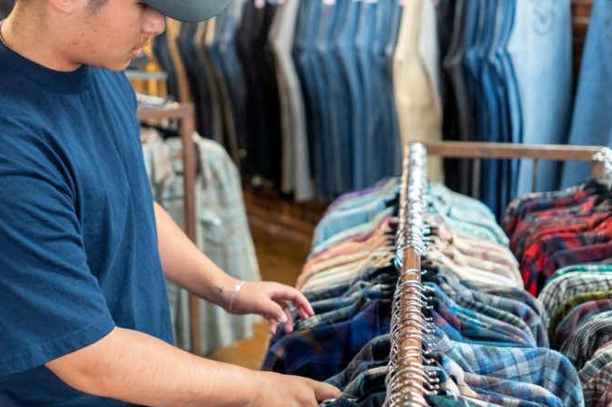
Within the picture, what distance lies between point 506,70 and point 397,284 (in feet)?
6.43

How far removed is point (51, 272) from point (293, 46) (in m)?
3.14

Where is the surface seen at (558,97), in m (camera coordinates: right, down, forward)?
(1.10, -0.46, 3.13)

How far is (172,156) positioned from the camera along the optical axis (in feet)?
9.10

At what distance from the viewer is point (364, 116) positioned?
12.3 feet

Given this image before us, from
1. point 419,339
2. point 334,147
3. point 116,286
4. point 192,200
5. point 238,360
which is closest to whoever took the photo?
point 419,339

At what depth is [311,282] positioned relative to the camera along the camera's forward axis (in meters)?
1.65

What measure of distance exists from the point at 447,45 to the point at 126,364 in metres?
2.70

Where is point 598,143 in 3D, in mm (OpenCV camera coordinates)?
(1182, -242, 2919)

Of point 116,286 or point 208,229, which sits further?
point 208,229

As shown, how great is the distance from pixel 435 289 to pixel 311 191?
2960 mm

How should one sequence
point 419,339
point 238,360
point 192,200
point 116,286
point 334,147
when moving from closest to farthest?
point 419,339
point 116,286
point 192,200
point 238,360
point 334,147

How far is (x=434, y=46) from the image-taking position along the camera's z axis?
3.38m

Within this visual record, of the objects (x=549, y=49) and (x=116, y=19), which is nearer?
(x=116, y=19)

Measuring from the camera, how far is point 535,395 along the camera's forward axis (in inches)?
40.9

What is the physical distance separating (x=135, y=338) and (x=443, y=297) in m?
0.54

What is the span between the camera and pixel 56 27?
3.51 ft

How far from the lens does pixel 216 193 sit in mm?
2882

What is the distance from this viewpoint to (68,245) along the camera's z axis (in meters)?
1.01

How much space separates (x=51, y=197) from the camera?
101cm

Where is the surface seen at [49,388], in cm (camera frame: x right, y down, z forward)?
(-42, 30, 119)

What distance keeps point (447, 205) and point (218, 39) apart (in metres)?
2.78

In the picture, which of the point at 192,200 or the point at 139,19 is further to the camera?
the point at 192,200
